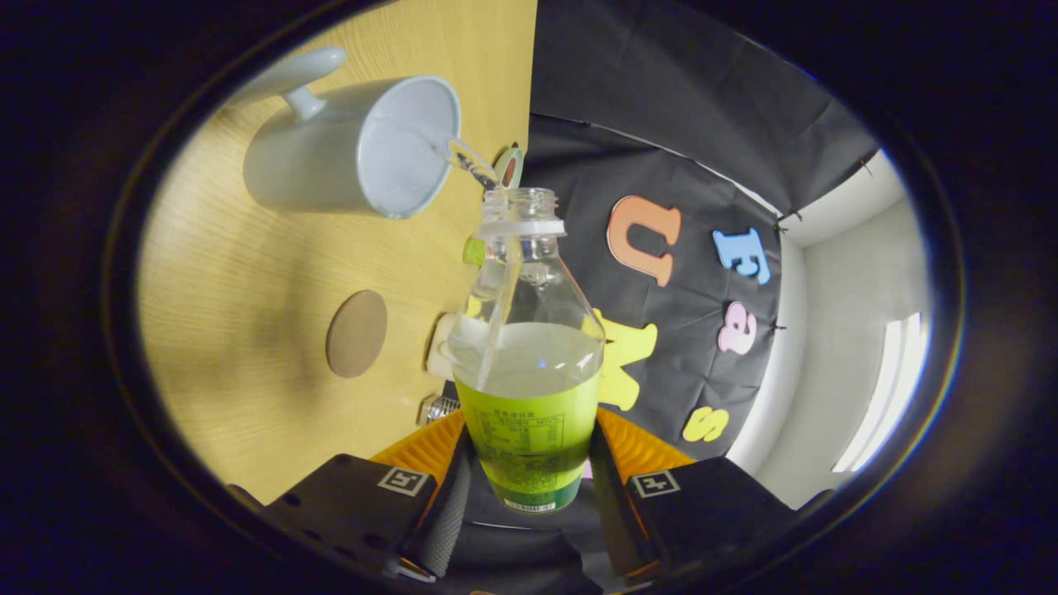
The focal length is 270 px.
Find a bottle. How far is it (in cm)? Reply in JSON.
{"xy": [526, 340], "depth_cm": 8.7}
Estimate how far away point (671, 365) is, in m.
0.833
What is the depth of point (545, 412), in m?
0.086
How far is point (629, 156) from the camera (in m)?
0.781
